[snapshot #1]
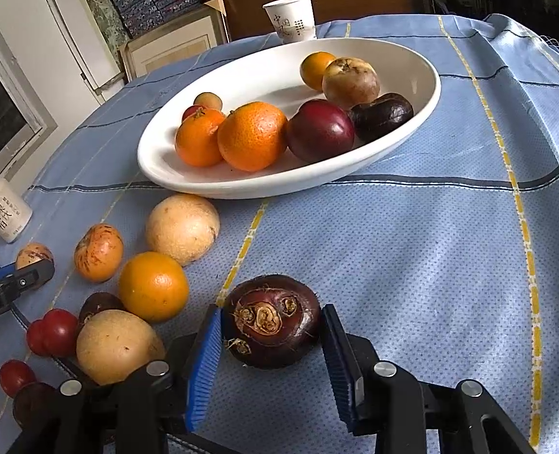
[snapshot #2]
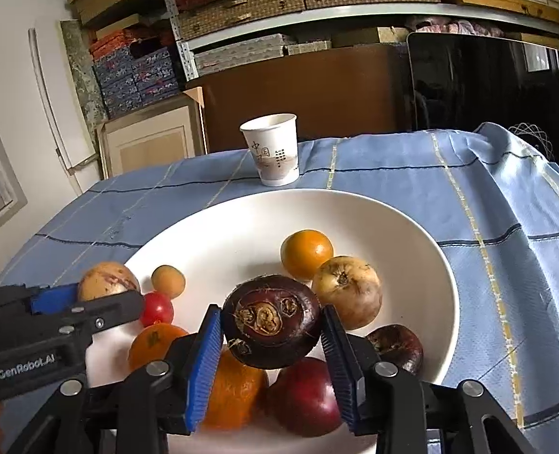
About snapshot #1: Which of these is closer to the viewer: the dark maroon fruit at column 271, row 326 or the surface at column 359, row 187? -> the dark maroon fruit at column 271, row 326
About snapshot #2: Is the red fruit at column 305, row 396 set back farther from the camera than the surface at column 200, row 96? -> no
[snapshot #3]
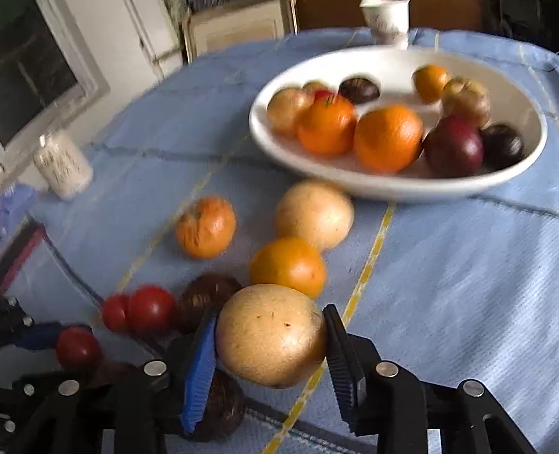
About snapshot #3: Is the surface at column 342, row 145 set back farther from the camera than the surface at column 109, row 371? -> yes
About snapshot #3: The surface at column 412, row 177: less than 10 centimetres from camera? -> no
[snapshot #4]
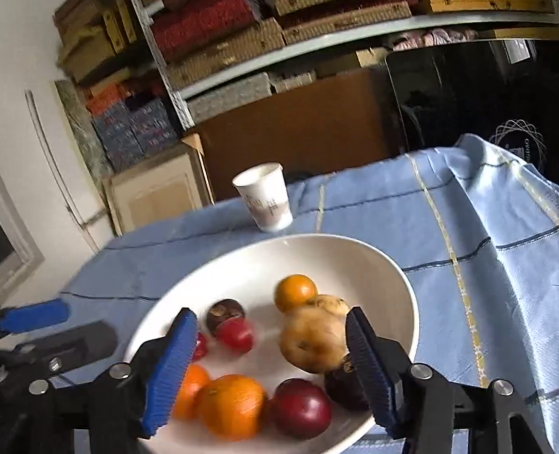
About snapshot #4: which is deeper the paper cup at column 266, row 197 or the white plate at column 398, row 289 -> the paper cup
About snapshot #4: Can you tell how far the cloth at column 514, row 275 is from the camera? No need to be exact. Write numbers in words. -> twenty-one centimetres
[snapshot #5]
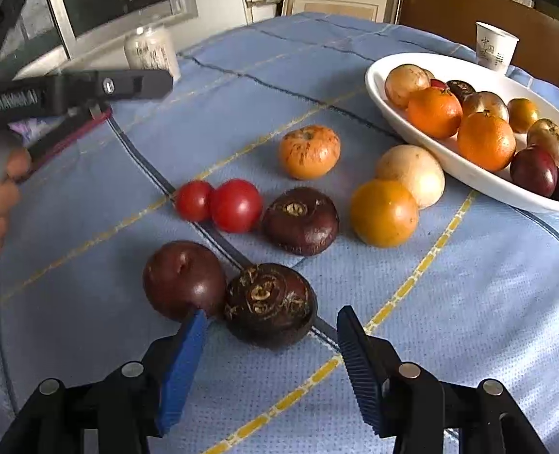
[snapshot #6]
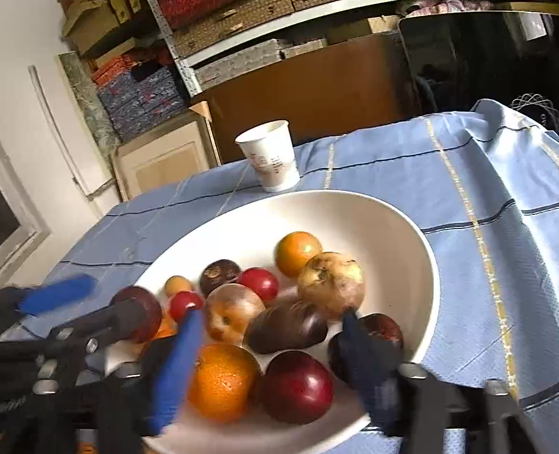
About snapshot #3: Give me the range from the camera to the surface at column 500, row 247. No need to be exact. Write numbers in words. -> fourteen centimetres
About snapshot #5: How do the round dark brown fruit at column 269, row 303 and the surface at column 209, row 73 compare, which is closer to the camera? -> the round dark brown fruit at column 269, row 303
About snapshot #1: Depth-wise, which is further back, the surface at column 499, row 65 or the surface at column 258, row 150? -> the surface at column 499, row 65
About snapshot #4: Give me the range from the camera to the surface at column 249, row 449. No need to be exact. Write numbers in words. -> sixteen centimetres
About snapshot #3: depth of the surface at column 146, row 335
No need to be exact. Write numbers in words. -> sixteen centimetres
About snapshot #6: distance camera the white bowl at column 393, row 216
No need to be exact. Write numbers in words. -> twenty-two centimetres
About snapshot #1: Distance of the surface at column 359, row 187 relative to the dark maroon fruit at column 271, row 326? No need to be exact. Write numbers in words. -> eleven centimetres
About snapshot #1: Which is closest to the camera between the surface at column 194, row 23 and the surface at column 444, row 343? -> the surface at column 444, row 343
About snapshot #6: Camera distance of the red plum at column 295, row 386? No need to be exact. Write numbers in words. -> thirteen centimetres
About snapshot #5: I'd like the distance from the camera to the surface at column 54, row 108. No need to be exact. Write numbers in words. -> nine centimetres
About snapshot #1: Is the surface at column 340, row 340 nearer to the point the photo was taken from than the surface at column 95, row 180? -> yes
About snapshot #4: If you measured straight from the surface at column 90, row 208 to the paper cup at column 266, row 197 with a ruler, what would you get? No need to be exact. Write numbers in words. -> one hundred forty-four centimetres
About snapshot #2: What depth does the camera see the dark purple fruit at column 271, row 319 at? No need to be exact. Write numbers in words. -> eleven centimetres
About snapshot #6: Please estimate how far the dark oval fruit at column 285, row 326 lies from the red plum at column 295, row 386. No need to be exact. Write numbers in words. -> four centimetres
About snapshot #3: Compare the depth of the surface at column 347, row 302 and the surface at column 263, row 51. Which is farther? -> the surface at column 263, row 51
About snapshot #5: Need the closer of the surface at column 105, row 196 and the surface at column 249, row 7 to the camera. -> the surface at column 105, row 196
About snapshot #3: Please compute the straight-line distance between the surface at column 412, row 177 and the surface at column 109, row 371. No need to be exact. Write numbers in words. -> twenty-one centimetres
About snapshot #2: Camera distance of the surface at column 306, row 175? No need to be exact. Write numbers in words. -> forty-one centimetres
